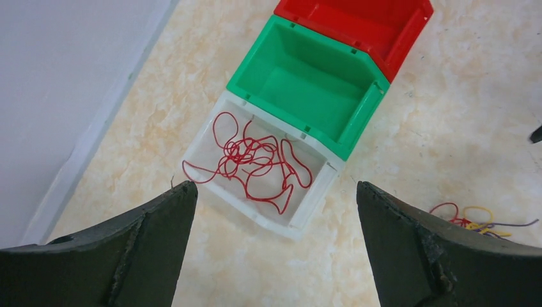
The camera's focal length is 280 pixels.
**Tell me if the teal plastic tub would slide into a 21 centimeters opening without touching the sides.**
Yep

